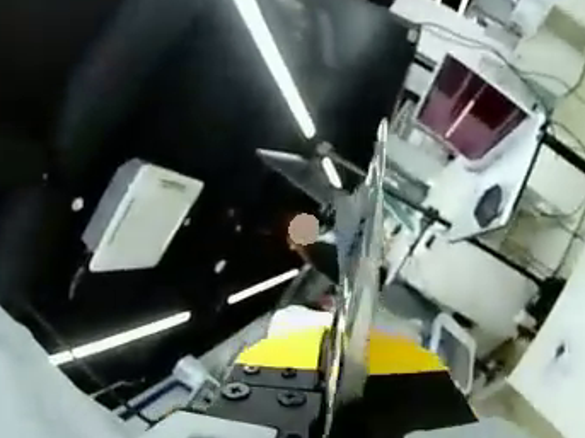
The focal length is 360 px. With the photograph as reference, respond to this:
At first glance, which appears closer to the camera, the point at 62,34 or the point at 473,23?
the point at 62,34

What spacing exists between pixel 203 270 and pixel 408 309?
3.301 m

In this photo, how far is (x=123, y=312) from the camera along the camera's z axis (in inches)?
143.63

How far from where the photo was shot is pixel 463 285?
5.527ft

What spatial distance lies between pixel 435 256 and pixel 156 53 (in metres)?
2.098

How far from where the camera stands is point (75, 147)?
2017mm

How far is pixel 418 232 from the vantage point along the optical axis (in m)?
1.442

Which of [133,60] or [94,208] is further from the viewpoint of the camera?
[94,208]

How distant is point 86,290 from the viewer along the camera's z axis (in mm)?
2899

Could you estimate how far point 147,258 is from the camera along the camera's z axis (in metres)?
2.919

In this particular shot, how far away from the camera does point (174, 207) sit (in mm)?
2811

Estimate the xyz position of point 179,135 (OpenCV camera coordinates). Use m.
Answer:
(-0.931, -0.653, 2.792)

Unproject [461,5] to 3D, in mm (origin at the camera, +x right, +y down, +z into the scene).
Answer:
(2783, -3536, 4777)

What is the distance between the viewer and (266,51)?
265.9 cm

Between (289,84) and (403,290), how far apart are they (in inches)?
90.49

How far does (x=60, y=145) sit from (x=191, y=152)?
131.6cm

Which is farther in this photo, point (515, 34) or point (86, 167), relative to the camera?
point (515, 34)
